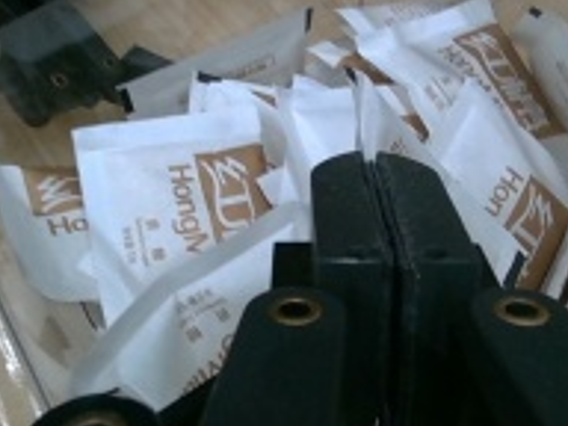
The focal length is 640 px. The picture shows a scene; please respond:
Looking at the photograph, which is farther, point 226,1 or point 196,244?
point 226,1

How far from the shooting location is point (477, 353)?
0.227 feet

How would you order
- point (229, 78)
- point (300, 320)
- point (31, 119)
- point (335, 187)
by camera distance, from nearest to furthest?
1. point (300, 320)
2. point (335, 187)
3. point (31, 119)
4. point (229, 78)

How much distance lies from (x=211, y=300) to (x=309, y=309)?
0.071 metres

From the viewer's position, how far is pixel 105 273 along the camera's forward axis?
0.524ft

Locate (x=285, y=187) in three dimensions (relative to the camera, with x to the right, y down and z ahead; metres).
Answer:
(0.001, -0.007, 0.167)

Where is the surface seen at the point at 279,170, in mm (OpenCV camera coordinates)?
(-1, -11, 170)

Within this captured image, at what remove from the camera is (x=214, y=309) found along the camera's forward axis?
0.144 meters

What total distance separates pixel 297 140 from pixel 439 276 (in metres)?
0.095

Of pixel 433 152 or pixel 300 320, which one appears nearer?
pixel 300 320

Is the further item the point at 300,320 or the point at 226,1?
the point at 226,1

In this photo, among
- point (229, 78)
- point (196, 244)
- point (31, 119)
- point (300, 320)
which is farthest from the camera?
point (229, 78)

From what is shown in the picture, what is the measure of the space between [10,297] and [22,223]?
1.69 inches

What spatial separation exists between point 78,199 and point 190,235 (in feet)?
0.124

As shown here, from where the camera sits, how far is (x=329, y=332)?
0.070 m

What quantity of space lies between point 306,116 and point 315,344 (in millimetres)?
111

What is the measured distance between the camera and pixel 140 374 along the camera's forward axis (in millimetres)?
132

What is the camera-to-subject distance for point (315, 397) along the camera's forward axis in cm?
6.1

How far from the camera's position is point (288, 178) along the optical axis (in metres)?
0.168

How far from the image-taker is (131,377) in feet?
0.428

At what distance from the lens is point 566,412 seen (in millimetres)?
57

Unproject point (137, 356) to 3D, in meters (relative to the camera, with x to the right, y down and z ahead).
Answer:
(-0.029, 0.029, 0.133)

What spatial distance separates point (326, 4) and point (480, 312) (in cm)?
16.4
